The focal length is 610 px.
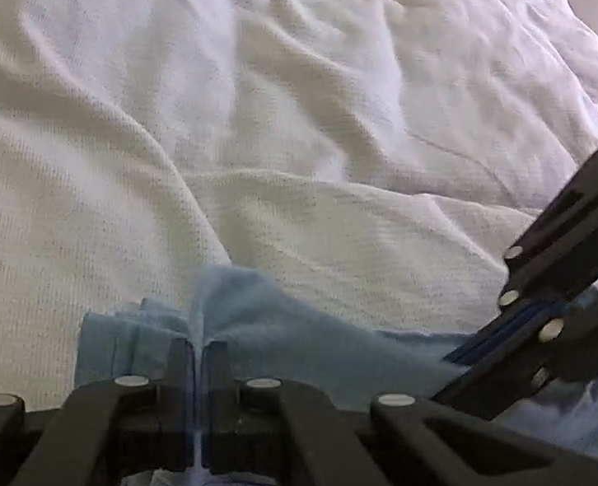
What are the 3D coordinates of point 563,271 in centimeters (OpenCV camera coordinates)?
(11.0, 1.2, 23.5)

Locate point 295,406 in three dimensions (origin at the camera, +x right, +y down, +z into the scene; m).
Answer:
(0.000, 0.026, 0.097)

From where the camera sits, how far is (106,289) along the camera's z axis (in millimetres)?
240

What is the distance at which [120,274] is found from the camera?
0.807ft

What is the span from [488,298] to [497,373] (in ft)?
0.306

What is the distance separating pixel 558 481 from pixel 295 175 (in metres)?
0.242

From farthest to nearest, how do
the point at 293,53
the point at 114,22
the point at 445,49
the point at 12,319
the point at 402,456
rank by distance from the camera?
the point at 445,49, the point at 293,53, the point at 114,22, the point at 12,319, the point at 402,456

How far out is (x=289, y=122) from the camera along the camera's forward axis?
1.036ft

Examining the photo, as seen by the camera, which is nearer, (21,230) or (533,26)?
(21,230)

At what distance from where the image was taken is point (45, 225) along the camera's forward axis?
0.245m

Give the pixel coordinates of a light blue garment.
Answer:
[297, 330]

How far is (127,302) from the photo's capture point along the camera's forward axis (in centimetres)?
23.9

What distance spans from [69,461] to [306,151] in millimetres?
252

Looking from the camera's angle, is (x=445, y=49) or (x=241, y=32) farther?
(x=445, y=49)

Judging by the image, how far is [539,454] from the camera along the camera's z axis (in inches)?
3.07

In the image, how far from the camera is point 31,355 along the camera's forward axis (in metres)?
0.215

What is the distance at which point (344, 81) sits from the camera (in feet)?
1.101

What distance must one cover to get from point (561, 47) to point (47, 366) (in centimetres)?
46.2
